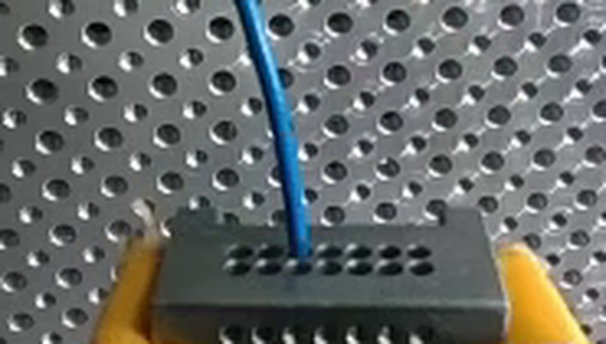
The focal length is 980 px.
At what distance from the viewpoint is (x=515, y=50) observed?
1.130ft

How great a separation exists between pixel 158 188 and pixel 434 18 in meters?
0.116

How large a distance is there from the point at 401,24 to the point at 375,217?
0.081m

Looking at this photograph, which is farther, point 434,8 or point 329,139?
point 329,139

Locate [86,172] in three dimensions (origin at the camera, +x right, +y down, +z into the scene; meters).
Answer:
(-0.077, 0.000, 0.351)

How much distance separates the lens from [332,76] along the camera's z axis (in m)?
0.346

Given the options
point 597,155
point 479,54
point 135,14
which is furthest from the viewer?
point 597,155

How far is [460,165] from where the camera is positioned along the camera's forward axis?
36.9 centimetres

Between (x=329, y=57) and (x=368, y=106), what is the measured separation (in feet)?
0.087

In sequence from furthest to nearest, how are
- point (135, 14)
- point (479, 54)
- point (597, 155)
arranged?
point (597, 155) > point (479, 54) > point (135, 14)

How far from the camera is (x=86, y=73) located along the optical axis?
0.329 m

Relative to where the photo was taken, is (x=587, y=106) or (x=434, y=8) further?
(x=587, y=106)

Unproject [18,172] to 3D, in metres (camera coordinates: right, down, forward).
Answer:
(-0.100, 0.000, 0.349)

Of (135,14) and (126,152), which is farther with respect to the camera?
(126,152)

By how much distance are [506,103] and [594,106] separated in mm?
35

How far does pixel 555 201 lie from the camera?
1.260 ft

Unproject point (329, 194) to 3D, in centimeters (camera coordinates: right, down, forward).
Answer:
(1.0, 0.9, 36.9)

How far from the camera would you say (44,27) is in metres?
0.318

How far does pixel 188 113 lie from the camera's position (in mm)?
344

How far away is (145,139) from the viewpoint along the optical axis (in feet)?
1.133

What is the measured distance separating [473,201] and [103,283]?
14.5 cm

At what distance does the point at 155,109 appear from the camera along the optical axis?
33.9cm

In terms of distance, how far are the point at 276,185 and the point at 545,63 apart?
0.107m
